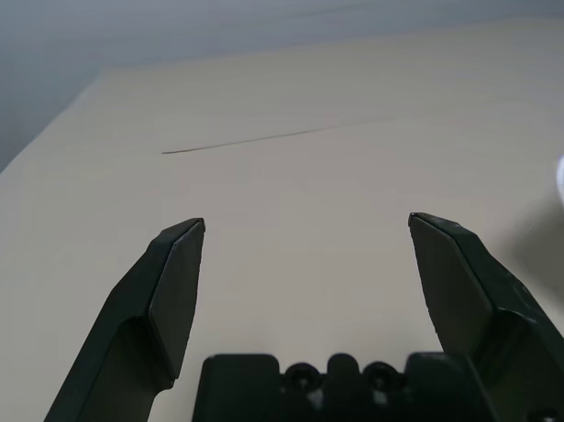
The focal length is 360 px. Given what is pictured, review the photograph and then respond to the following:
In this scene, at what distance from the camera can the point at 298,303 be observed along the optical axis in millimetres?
212

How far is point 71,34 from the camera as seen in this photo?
0.744 metres

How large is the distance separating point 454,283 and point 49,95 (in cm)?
96.7

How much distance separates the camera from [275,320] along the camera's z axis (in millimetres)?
202

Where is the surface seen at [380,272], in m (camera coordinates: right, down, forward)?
(0.062, 0.039, 0.230)

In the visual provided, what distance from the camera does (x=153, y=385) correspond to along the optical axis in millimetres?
86

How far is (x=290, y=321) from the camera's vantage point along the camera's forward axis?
0.201m

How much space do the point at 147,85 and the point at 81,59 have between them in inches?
9.57

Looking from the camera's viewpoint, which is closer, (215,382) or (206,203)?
(215,382)

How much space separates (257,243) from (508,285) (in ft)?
0.634

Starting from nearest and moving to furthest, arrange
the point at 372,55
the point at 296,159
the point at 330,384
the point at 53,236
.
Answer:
1. the point at 330,384
2. the point at 53,236
3. the point at 296,159
4. the point at 372,55

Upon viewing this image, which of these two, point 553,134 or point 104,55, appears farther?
point 104,55

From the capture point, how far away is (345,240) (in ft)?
0.848

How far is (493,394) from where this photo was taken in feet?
0.260

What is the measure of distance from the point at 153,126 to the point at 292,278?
33.8cm

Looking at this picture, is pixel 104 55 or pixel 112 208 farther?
pixel 104 55

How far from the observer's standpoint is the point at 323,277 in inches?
8.99

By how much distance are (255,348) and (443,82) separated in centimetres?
50.3

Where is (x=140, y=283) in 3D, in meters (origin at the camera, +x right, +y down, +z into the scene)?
(-0.033, 0.017, 0.084)

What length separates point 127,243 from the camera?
268mm

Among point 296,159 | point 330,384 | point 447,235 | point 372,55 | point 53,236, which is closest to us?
point 330,384

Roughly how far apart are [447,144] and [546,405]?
0.357 metres

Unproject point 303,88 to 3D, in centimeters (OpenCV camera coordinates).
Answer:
(3.3, -19.2, 56.5)
